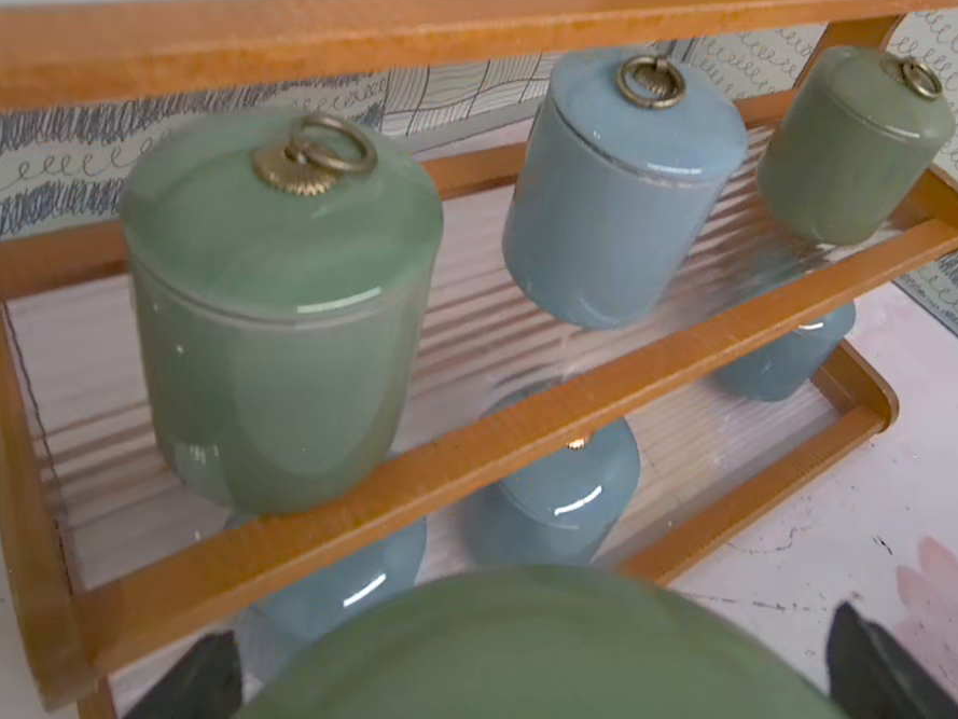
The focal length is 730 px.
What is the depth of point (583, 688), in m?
0.067
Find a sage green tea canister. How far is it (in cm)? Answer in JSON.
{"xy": [281, 218], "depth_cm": 17.3}
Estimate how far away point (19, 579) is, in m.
0.173
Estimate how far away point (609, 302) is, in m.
0.298
